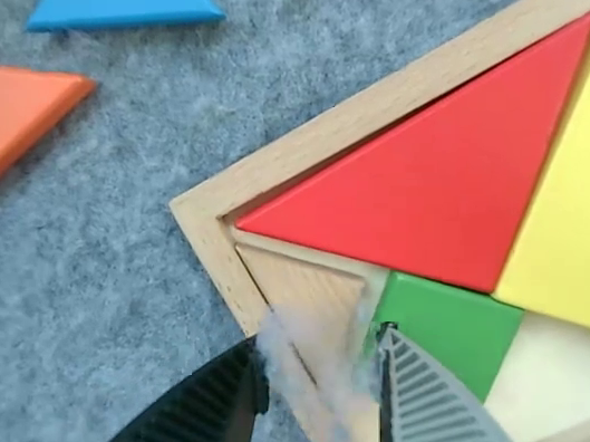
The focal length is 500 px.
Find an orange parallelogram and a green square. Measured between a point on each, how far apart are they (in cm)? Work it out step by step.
Orange parallelogram: pixel (3, 117), depth ≈ 12.3 cm
Green square: pixel (450, 336), depth ≈ 13.0 cm
Gap across the image ≈ 12.3 cm
Depth gap = 13.0 - 12.3 = 0.7 cm
Straight-line distance = sqrt(gap across the image^2 + depth gap^2) = sqrt(12.3^2 + 0.7^2) = 12.3 cm
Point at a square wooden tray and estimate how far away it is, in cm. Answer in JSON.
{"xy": [211, 223], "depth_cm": 12.7}
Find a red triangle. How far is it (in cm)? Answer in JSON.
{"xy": [422, 190], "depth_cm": 12.2}
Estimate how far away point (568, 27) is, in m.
0.111
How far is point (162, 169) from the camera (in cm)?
13.3
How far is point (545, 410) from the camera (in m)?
0.143
